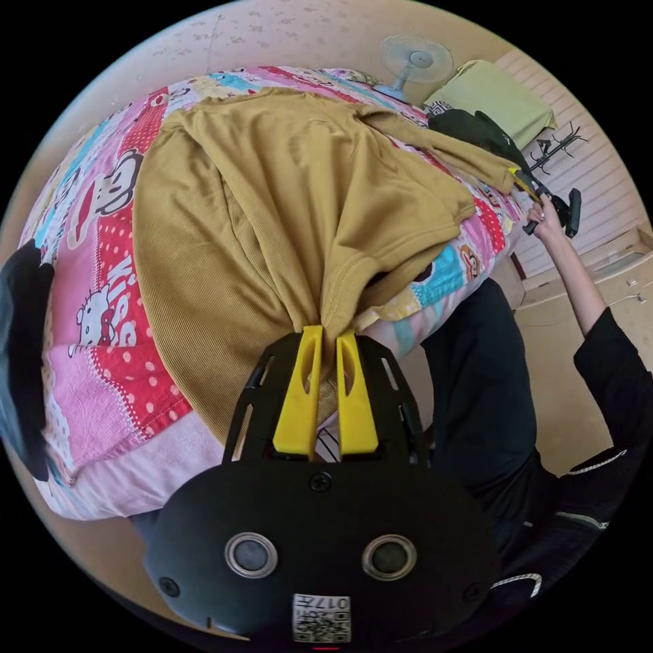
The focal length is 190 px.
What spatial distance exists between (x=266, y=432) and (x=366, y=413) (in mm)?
40

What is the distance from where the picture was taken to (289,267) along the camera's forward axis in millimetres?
149

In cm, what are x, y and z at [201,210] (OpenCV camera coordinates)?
(-13.9, -13.4, 15.6)

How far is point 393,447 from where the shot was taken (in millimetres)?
61

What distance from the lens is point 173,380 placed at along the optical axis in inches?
4.52

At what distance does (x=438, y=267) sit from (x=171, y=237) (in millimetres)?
329

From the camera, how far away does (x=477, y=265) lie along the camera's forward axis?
275 millimetres

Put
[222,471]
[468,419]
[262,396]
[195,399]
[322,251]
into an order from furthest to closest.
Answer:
[468,419]
[322,251]
[195,399]
[262,396]
[222,471]

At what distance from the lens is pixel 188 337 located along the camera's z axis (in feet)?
0.419

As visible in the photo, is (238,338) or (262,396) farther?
(238,338)

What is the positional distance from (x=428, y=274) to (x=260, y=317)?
213 mm

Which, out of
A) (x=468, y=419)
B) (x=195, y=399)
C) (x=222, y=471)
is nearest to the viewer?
(x=222, y=471)

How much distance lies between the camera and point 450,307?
10.19 inches

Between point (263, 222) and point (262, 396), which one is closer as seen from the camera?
point (262, 396)

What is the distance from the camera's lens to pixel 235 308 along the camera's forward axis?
149mm

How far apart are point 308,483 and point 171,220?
0.853ft

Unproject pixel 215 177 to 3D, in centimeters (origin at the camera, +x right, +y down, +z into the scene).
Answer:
(-13.7, -19.1, 16.3)

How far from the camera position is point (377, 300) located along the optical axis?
193mm

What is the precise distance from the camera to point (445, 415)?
0.371 metres

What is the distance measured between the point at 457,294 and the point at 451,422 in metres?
0.279

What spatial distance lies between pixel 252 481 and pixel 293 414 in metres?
0.031

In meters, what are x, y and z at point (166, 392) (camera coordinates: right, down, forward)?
(-0.137, 0.050, 0.125)

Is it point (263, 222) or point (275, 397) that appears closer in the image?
point (275, 397)
